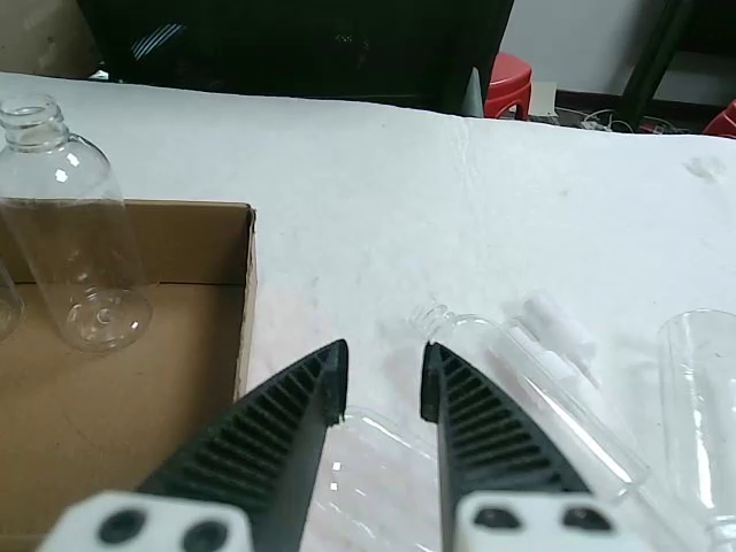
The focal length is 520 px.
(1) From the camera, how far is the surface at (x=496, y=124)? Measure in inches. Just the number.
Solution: 16.7
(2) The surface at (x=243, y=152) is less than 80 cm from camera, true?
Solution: Yes
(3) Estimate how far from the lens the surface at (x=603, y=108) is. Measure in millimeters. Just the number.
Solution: 2329
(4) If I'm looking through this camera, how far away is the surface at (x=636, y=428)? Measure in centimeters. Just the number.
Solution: 24.1
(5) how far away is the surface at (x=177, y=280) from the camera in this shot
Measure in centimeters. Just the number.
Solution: 27.1
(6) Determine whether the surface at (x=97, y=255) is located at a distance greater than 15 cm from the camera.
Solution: Yes
